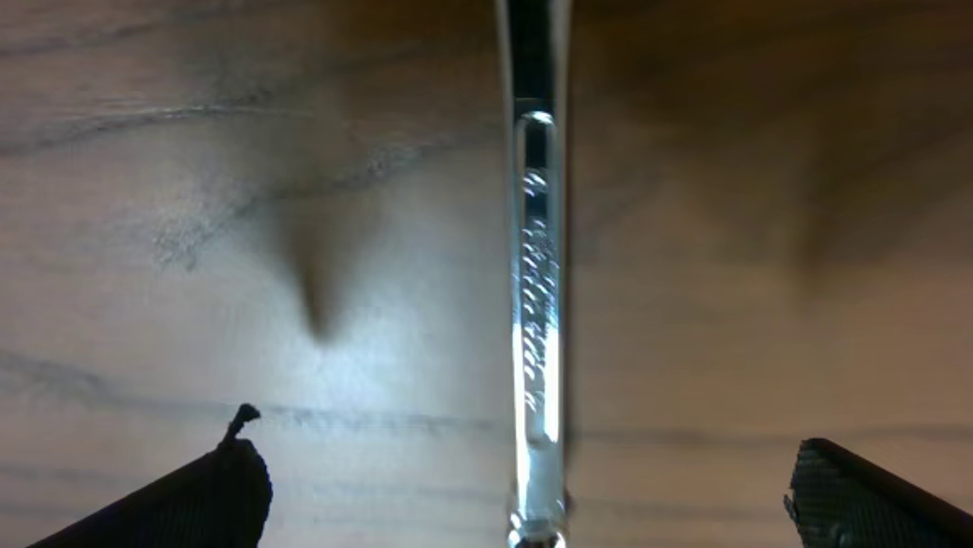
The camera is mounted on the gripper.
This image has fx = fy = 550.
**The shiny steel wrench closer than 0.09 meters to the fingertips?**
yes

